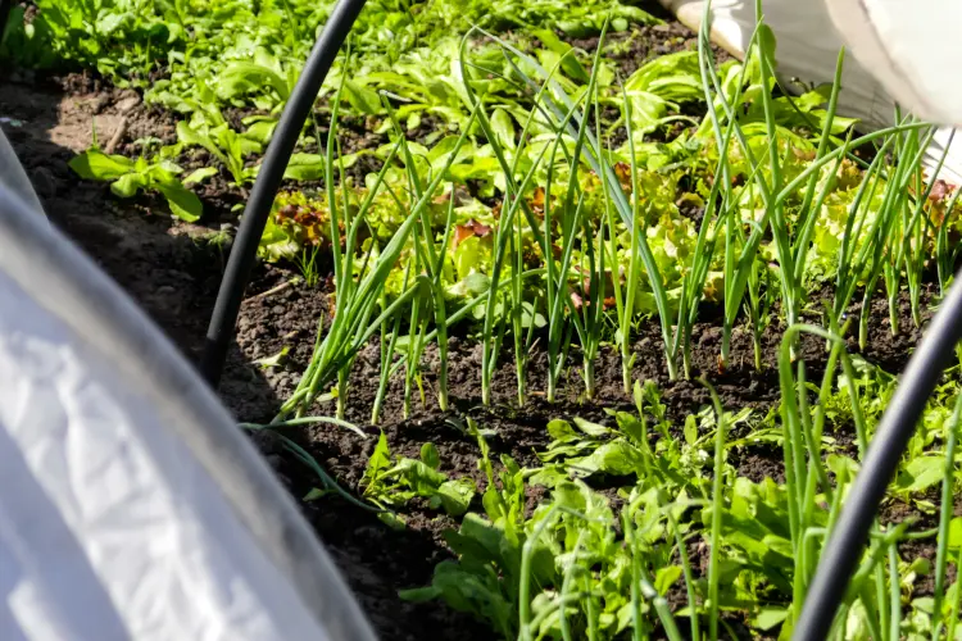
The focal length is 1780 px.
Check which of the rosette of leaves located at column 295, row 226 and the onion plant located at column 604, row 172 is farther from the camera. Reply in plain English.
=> My answer is the rosette of leaves.
